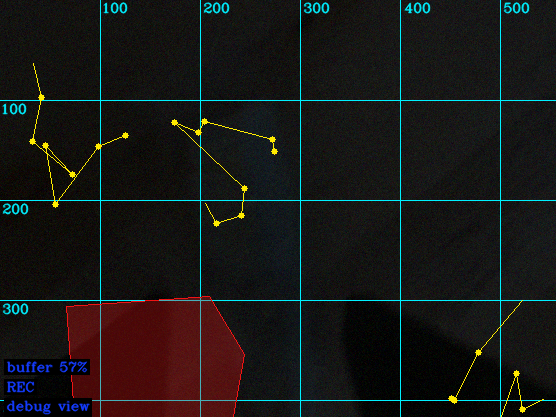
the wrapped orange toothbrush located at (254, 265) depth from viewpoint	0.100 metres
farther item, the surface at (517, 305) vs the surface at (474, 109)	the surface at (517, 305)
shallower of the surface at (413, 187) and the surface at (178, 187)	the surface at (178, 187)
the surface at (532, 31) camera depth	0.108 metres
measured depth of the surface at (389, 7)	0.096 metres
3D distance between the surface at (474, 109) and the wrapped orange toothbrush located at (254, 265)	0.051 metres
